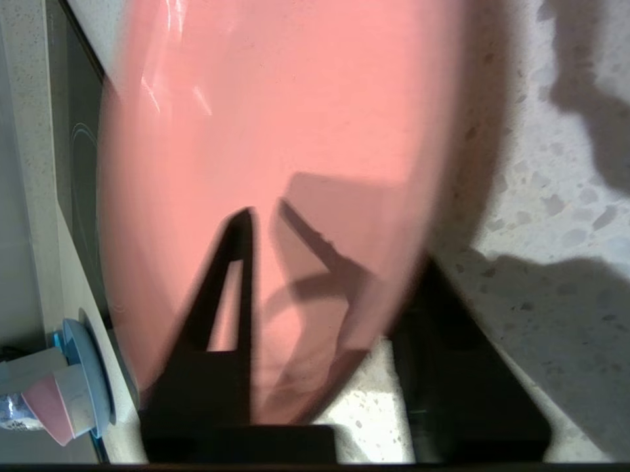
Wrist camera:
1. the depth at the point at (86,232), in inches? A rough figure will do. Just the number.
21
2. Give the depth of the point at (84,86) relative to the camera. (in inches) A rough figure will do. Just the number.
15
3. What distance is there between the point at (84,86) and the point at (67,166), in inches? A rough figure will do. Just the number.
8
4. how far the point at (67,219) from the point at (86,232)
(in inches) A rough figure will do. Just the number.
5
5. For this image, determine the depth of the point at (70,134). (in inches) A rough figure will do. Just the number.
19
